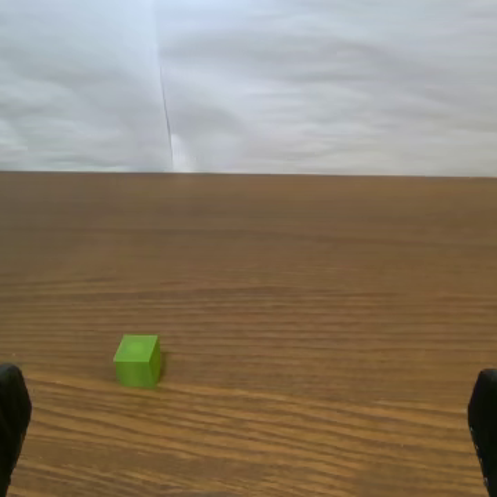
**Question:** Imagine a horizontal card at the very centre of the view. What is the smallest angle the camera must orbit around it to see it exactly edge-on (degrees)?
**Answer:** 32 degrees

